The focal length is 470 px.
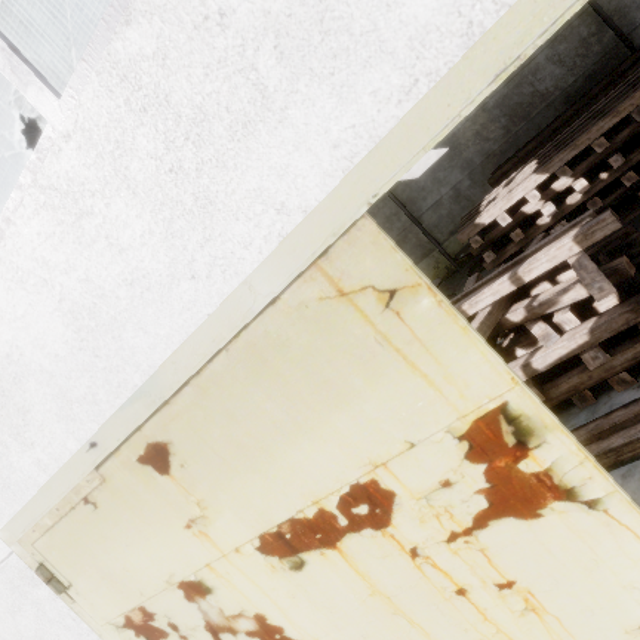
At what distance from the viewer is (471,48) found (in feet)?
3.62

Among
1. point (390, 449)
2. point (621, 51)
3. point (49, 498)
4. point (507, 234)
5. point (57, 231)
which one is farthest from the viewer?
point (621, 51)

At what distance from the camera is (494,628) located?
1857mm

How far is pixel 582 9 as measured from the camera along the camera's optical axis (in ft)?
43.8

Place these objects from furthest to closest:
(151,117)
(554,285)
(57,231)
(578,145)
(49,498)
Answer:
(578,145) → (554,285) → (49,498) → (57,231) → (151,117)

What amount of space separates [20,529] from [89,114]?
2354mm

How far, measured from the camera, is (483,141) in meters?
15.6

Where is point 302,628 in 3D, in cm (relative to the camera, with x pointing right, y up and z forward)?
(-8, -138, 223)

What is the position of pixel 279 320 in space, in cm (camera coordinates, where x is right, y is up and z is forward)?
(-14, 0, 160)

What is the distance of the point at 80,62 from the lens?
5.05 ft

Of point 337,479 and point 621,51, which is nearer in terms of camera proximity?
point 337,479

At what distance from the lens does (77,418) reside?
221 cm

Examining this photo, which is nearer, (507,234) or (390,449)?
(390,449)

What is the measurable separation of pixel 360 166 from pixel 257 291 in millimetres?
539

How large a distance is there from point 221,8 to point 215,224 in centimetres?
63

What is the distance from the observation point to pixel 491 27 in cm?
107

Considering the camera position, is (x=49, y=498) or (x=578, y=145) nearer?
(x=49, y=498)

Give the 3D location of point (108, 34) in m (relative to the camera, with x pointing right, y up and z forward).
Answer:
(-0.68, 0.93, 1.47)

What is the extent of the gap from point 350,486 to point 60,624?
2.50 metres

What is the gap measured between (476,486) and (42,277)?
1.83 metres

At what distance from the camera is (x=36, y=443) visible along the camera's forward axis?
239cm

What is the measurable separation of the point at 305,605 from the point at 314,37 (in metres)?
2.20

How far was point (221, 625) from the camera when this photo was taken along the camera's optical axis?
95.9 inches
